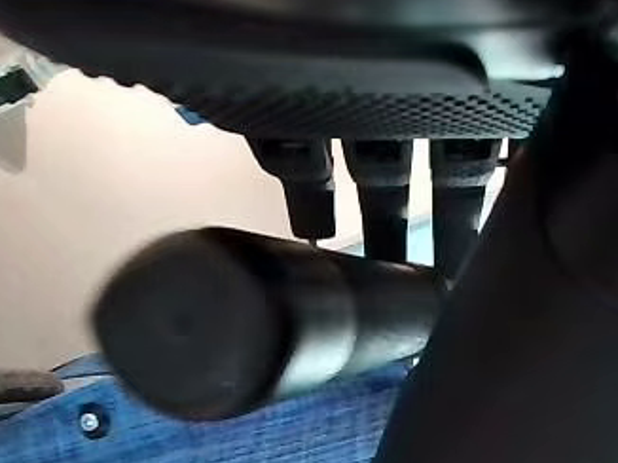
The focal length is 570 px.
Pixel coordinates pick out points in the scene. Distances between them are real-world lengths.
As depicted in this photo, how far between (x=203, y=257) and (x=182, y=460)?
0.189 metres

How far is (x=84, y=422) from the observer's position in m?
0.280

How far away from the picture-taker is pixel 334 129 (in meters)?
0.093

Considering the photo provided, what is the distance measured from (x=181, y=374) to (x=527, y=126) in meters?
0.067

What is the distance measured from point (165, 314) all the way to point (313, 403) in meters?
0.149

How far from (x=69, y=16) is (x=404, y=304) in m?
0.084

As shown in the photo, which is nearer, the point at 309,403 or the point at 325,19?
the point at 325,19

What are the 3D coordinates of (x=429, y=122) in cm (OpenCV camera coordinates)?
(1.8, -1.6, 8.7)

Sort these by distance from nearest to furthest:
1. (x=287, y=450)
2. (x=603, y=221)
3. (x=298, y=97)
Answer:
1. (x=603, y=221)
2. (x=298, y=97)
3. (x=287, y=450)

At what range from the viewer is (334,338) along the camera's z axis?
10.3 cm

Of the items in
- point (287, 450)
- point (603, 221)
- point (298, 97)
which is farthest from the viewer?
point (287, 450)

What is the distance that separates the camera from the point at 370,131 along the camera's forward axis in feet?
0.303

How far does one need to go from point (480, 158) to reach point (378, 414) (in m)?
0.125

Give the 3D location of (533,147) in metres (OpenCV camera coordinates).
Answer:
(0.020, -0.008, 0.051)

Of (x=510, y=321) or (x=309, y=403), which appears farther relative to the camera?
(x=309, y=403)

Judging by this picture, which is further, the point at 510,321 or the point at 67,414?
the point at 67,414

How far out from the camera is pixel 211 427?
250 mm

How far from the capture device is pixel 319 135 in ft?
0.319

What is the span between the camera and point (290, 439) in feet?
0.753

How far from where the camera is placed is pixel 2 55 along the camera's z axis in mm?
1046

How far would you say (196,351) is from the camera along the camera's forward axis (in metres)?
0.091

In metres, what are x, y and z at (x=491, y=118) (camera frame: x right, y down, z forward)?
(0.027, -0.017, 0.085)

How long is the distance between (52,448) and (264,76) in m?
0.273
